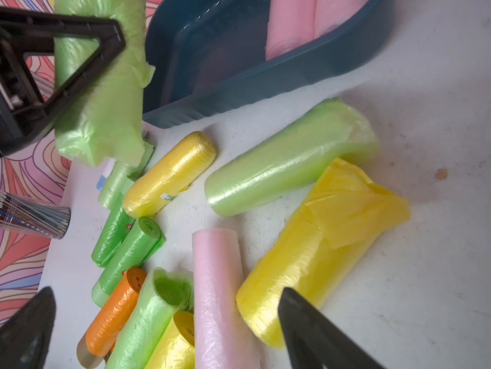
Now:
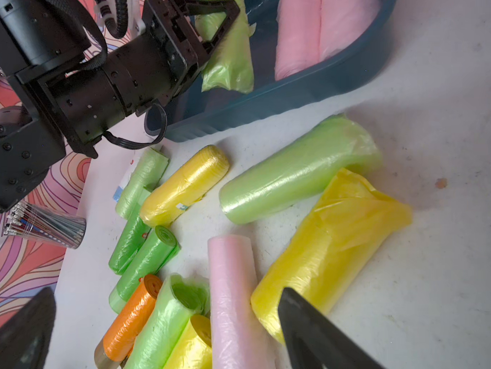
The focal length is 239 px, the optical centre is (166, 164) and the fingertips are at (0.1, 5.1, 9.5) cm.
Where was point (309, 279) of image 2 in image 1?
[297, 278]
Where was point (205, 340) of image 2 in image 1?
[188, 339]
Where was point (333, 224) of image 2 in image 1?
[325, 220]
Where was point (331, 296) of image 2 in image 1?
[322, 295]
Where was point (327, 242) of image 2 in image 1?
[318, 238]
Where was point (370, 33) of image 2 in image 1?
[371, 6]
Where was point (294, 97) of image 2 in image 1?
[286, 79]
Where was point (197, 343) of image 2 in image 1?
[179, 342]
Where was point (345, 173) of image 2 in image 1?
[339, 163]
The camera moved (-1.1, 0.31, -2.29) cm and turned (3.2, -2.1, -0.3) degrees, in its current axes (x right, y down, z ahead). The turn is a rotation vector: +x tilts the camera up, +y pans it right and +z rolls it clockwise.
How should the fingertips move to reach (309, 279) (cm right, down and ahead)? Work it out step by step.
Same point in image 1: (297, 278)
Lens distortion: small
Without the rotation = (297, 278) rotated by (-3.2, 2.1, 0.3) degrees = (312, 298)
Shift in y = 298 − 279 = 19 px
Pixels from centre = 298 − 164 = 134 px
Depth = (focal length × move down − pixels from centre × move ahead) ÷ shift = (239 × 0.31 − 134 × (-2.29)) ÷ 19 = (74.09 − (-306.86)) ÷ 19 = 380.95 ÷ 19 = 20.1 cm
Right of the camera ≈ 12.0 cm
Down from the camera ≈ 9.0 cm
From the fingertips = (right, down, depth) − fingertips = (12.0, 9.0, 20.1) − (0.1, 5.1, 9.5) = (11.9, 3.9, 10.6) cm
If I closed now, would that point be between the fingertips? no
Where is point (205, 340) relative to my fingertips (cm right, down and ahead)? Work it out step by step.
Same point in image 1: (188, 339)
Lens distortion: small
Without the rotation = (188, 339) rotated by (-3.2, 2.1, 0.3) degrees = (197, 361)
Shift in y = 361 − 340 = 21 px
Pixels from centre = 361 − 164 = 197 px
Depth = (focal length × move down − pixels from centre × move ahead) ÷ shift = (239 × 0.31 − 197 × (-2.29)) ÷ 21 = (74.09 − (-451.13)) ÷ 21 = 525.22 ÷ 21 = 25.0 cm
Right of the camera ≈ 4.1 cm
Down from the camera ≈ 17.2 cm
From the fingertips = (right, down, depth) − fingertips = (4.1, 17.2, 25.0) − (0.1, 5.1, 9.5) = (4.0, 12.1, 15.5) cm
If I closed now, would that point be between the fingertips? no
